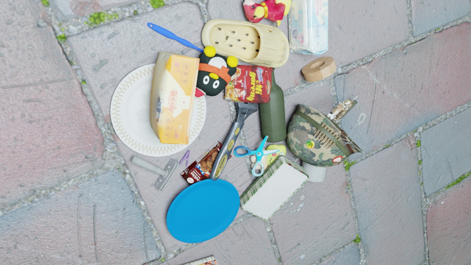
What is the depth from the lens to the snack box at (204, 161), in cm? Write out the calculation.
Opposite edges: (182, 177), (222, 144)
True span parallel to the image plane: about 14.6 cm
Span in pixels = sqrt((222 - 182)^2 + (177 - 144)^2) = 52 px
Focal length: about 340 px
Depth = focal length * true span / span in pixels = 340 * 14.6 / 52 = 95.5 cm
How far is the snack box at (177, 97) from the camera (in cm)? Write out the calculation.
Opposite edges: (178, 54), (166, 143)
True span parallel to the image plane: about 20.7 cm
Span in pixels = sqrt((178 - 166)^2 + (143 - 54)^2) = 90 px
Depth = focal length * true span / span in pixels = 340 * 20.7 / 90 = 78.2 cm
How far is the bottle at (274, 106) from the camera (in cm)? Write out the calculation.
Opposite edges: (272, 68), (278, 141)
True span parallel to the image plane: about 20.7 cm
Span in pixels = sqrt((278 - 272)^2 + (141 - 68)^2) = 73 px
Depth = focal length * true span / span in pixels = 340 * 20.7 / 73 = 96.4 cm
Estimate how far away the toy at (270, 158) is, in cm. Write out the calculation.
Opposite edges: (250, 166), (285, 146)
True span parallel to the image plane: about 12.2 cm
Span in pixels = sqrt((285 - 250)^2 + (166 - 146)^2) = 40 px
Depth = focal length * true span / span in pixels = 340 * 12.2 / 40 = 103.7 cm
